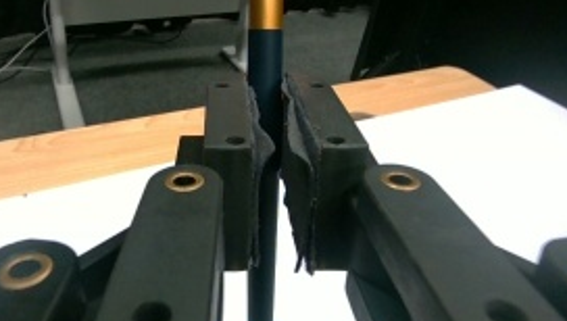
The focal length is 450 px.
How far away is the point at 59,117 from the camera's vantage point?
1484 mm

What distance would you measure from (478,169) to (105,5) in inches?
59.30

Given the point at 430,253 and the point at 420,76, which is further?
the point at 420,76

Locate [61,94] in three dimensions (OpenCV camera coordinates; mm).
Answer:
(-801, -235, 1540)

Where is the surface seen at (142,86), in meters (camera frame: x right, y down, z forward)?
(-0.559, -0.292, 1.729)

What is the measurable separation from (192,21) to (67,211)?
2.178 m

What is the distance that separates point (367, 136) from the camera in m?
0.456

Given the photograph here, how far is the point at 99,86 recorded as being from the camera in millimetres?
1670

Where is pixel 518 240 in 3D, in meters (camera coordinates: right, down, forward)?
(0.180, 0.061, 0.377)

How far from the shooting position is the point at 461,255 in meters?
0.061

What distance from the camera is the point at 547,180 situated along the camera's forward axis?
0.455m

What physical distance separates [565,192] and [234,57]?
170.9 centimetres

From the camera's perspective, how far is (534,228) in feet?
1.290

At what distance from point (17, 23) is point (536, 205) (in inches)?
70.48

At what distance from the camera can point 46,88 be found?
5.294 feet

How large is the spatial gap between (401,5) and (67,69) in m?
1.169

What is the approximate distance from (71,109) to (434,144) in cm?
136.5

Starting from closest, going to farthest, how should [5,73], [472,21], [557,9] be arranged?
[557,9], [472,21], [5,73]

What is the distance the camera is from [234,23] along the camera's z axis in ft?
7.910

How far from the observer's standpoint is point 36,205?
305mm

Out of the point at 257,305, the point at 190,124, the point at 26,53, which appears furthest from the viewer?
the point at 26,53

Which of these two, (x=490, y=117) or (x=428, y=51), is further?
(x=428, y=51)

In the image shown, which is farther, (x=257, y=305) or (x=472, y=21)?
(x=472, y=21)
